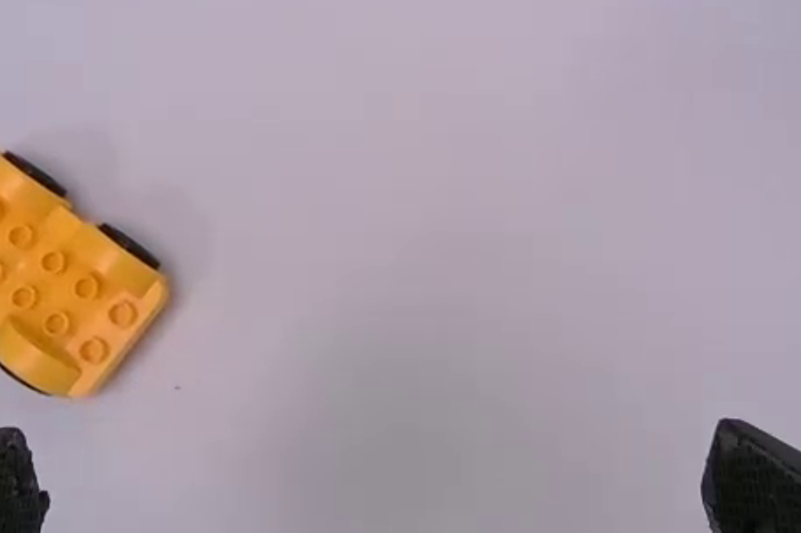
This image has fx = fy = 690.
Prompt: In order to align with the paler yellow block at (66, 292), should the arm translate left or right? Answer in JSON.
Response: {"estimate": "left"}

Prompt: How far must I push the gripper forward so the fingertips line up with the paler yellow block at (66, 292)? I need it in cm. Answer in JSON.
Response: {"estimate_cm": 13.9}

